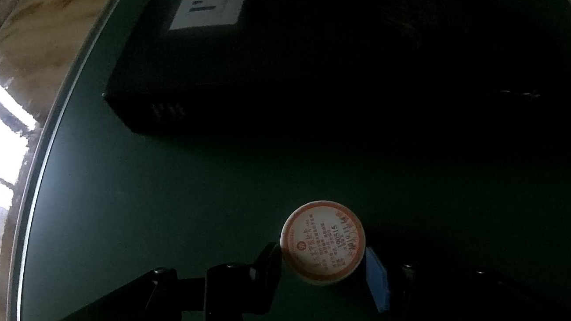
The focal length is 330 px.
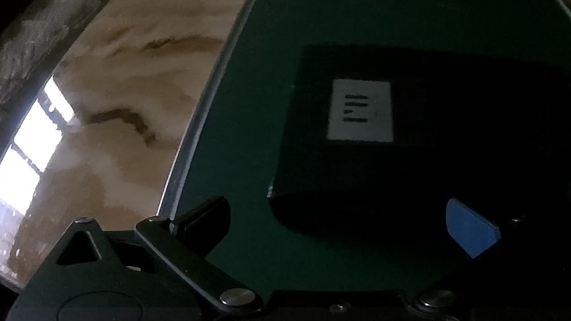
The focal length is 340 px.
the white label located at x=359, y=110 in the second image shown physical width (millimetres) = 48
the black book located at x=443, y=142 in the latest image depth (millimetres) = 243
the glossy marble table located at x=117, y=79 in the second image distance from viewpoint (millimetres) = 406
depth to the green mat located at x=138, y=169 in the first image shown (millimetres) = 197
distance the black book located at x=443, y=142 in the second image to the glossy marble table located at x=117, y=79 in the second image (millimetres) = 428
